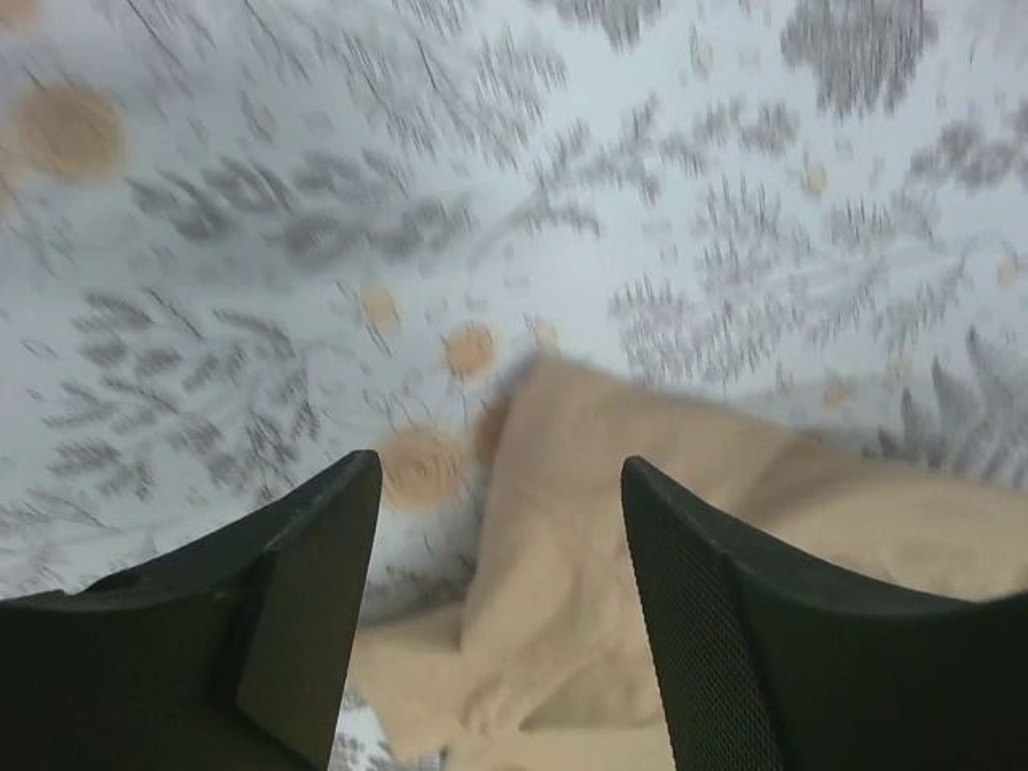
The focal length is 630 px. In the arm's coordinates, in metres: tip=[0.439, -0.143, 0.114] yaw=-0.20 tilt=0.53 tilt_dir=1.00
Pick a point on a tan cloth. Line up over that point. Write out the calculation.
Tan cloth: at (530, 678)
Going straight down, the gripper lands at: (445, 345)
Error right in the image ≈ 0.027 m
Error up in the image ≈ -0.134 m
Image right, in the arm's axes = (cos(yaw), sin(yaw)) = (cos(-0.20), sin(-0.20)) = (0.980, -0.199)
Image up, in the arm's axes = (-sin(yaw), cos(yaw)) = (0.199, 0.980)
Move = error right * image right + error up * image up = 0.027 * (0.980, -0.199) + (-0.134) * (0.199, 0.980) = (0.000, -0.137) m
Target = tip + move = (0.439, -0.143) + (0.000, -0.137) = (0.439, -0.280) m
Length of the move = sqrt(0.000^2 + (-0.137)^2) = 0.137 m
Lined up before moving (within 0.02 m)? 0.137 >= 0.02, so no
